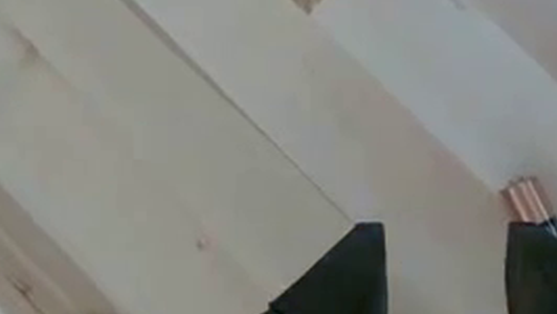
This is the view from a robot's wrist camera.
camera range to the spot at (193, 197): 10.6 inches.
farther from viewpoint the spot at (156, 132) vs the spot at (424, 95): The spot at (156, 132).
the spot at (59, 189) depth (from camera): 11.4 inches.
